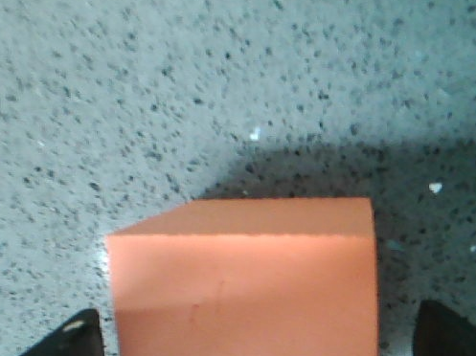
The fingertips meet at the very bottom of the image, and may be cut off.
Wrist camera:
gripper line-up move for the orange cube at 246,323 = left by 0.005 m, up by 0.012 m
